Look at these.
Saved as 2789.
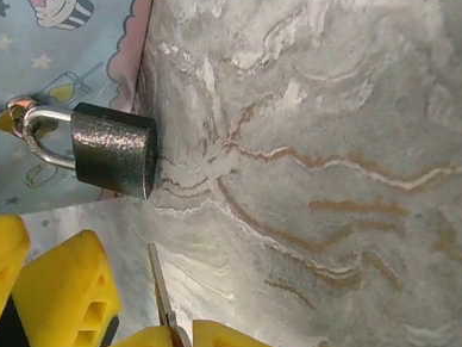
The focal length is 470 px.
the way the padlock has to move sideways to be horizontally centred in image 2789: right.
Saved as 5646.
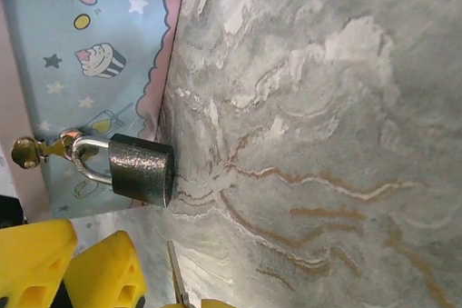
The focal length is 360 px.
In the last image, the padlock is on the left.
